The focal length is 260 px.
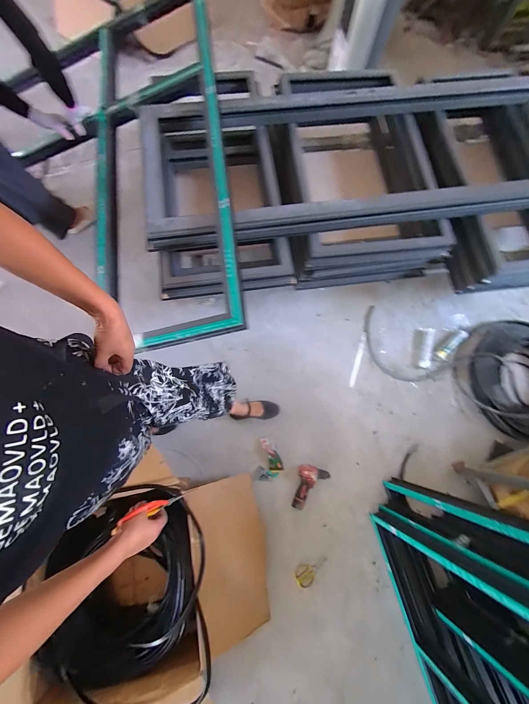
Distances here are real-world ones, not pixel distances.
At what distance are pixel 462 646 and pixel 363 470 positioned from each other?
0.69 m

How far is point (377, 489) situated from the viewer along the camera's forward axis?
4.258 ft

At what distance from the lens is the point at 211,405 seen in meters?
0.93

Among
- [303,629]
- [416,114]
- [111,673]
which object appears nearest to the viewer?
[111,673]

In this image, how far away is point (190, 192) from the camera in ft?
4.74

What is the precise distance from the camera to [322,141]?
1484mm

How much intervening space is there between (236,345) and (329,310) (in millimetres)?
577

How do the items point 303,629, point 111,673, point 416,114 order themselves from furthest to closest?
point 416,114 > point 303,629 > point 111,673

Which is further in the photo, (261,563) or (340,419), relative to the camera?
(340,419)

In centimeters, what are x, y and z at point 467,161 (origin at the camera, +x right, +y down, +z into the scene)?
(133.0, -124.8, 169.1)

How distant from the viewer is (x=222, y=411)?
100.7 cm

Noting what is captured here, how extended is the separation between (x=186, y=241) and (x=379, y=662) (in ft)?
6.95

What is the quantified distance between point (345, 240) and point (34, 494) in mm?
1276

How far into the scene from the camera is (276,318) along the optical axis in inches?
58.22

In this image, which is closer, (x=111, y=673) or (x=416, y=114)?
(x=111, y=673)

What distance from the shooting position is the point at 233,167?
4.436 ft

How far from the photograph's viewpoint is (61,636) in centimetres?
102.7

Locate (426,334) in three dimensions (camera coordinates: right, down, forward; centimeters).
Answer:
(92.5, -10.0, 148.0)

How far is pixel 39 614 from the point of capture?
34.1 cm

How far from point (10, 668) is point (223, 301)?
1315 millimetres

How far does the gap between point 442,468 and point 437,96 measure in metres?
1.86

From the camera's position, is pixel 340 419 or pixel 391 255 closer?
pixel 391 255

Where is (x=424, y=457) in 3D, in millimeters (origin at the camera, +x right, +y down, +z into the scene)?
(824, 547, 1334)
